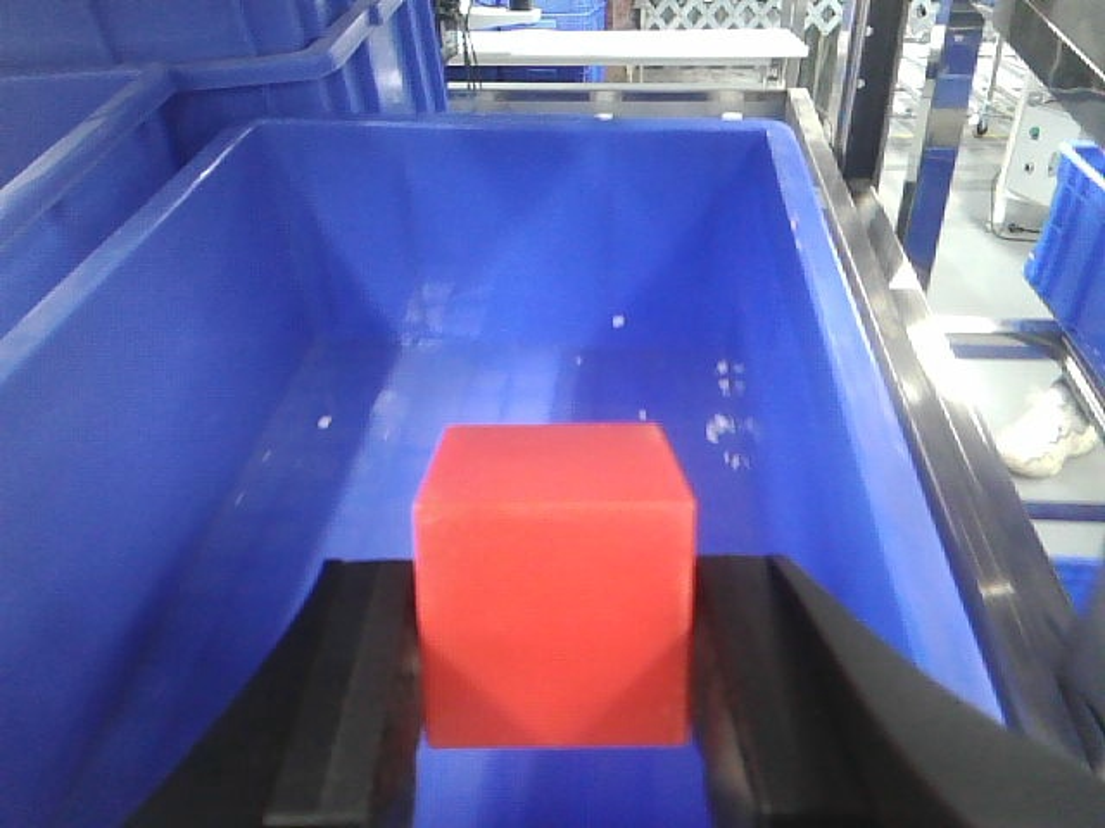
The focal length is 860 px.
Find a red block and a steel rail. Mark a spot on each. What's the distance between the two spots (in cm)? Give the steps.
Red block: pixel (556, 577), depth ≈ 10.5 cm
Steel rail: pixel (941, 416), depth ≈ 52.3 cm
Offset across the image ≈ 23.3 cm
Depth offset = 52.3 - 10.5 = 41.8 cm
Distance = √(offset across the image² + depth offset²) = √(23.3² + 41.8²) = 47.9 cm
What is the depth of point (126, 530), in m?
0.421
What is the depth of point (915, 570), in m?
0.255
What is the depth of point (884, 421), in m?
0.308
